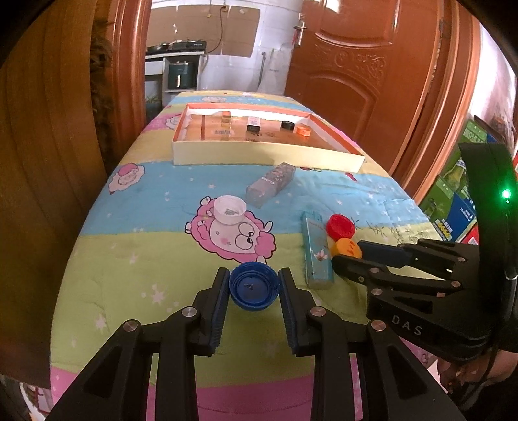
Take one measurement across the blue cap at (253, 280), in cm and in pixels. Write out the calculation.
Physical span ≈ 3.0 cm
Endpoints: (253, 261), (253, 311)
Span in pixels = 311 − 261 = 50 px
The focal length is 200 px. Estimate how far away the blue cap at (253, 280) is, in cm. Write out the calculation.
Distance = focal length × physical span / span in pixels = 200 × 3.0 / 50 = 12.0 cm
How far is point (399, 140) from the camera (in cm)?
55.2
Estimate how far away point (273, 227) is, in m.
0.189
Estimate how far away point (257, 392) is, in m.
0.087
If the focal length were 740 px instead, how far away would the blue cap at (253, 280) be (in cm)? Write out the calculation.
Distance = focal length × physical span / span in pixels = 740 × 3.0 / 50 = 44.4 cm
